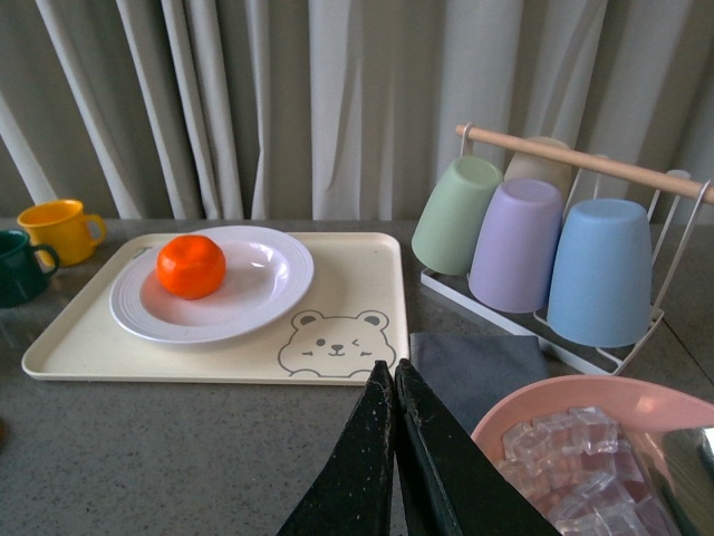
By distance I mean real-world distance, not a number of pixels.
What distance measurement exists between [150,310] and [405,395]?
0.45 m

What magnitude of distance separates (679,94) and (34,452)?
31.58 inches

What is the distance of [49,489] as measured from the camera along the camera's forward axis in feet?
1.07

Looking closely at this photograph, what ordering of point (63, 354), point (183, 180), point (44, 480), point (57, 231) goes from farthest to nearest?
point (183, 180), point (57, 231), point (63, 354), point (44, 480)

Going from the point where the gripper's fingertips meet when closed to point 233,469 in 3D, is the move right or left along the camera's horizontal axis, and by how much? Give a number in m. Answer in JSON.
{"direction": "left", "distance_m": 0.101}

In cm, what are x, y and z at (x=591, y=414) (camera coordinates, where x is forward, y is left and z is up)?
(27.9, -14.9, -9.0)

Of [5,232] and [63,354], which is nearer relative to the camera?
[63,354]

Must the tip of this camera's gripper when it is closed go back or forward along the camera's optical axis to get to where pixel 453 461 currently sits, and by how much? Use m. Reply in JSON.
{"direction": "back", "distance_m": 0.032}

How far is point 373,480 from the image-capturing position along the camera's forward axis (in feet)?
0.21

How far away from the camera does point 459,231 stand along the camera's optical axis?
0.42 meters

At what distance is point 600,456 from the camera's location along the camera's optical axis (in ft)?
0.88

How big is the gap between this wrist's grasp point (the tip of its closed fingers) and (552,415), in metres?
0.23

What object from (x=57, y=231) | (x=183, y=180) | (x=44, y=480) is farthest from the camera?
(x=183, y=180)

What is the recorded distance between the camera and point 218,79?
56.4 cm

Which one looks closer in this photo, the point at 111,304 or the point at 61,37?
the point at 111,304

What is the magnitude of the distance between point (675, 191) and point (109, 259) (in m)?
0.62

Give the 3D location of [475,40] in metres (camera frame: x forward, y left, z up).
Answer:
(0.510, -0.137, 0.269)

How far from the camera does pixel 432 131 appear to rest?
0.61 m

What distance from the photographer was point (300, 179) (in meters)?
0.66

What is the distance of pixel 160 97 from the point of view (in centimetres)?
58.1

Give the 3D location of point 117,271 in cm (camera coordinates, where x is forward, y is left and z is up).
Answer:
(57.6, 31.2, 0.2)

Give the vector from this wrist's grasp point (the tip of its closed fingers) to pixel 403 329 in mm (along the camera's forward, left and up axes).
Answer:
(356, -39, -36)

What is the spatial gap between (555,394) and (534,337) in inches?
5.39

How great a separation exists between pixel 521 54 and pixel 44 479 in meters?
0.62

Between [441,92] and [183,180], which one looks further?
[183,180]

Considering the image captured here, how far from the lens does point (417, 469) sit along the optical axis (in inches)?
3.01

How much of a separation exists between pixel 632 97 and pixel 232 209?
56.2 centimetres
